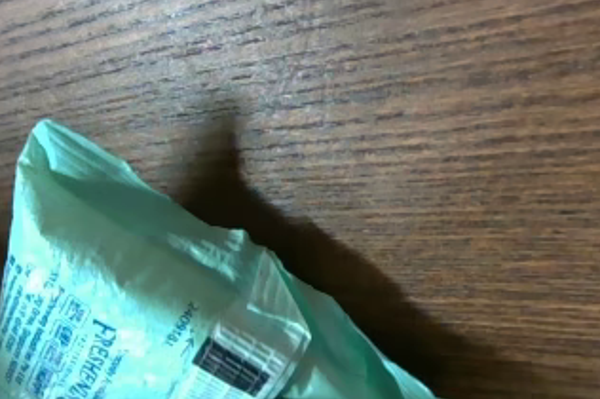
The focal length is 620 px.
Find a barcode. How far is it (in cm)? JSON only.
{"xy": [219, 361], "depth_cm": 8.9}
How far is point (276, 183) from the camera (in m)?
0.104
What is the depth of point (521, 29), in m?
0.080
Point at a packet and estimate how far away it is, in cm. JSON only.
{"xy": [164, 329], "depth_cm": 8.9}
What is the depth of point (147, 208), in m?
0.095
